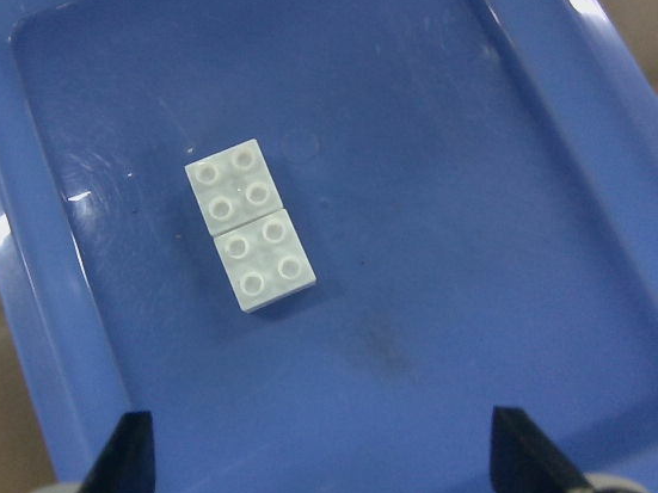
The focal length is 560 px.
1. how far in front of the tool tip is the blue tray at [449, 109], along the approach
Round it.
10 cm
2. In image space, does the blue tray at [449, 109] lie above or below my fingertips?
above
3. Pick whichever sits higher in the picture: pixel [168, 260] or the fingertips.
pixel [168, 260]
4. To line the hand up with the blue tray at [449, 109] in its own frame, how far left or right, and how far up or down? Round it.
right 7 cm and up 10 cm
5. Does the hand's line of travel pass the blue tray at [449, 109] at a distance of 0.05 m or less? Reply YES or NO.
NO
